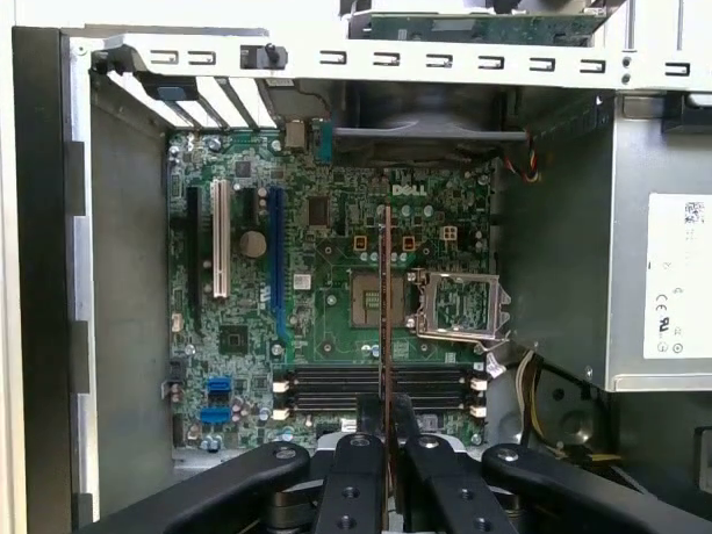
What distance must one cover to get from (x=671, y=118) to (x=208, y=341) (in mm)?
318

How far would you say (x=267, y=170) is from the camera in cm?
34.6

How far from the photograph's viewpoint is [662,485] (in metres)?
0.316

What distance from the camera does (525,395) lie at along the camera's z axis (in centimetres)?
36.8

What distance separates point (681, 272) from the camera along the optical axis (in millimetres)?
218

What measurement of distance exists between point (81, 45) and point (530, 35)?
26.3 cm

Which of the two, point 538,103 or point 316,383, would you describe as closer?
point 538,103

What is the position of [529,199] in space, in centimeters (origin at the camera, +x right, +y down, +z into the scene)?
(11.6, -4.5, 30.7)

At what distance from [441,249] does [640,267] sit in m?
0.154

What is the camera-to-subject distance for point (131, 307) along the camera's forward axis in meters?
0.292

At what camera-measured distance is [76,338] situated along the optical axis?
0.641 ft

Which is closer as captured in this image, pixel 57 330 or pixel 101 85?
pixel 57 330

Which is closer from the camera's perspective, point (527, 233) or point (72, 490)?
point (72, 490)

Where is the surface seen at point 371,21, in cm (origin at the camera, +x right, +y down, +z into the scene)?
(0.9, -15.5, 28.8)

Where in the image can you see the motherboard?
[316,216]

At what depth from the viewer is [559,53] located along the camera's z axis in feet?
0.633

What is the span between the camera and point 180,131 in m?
0.340
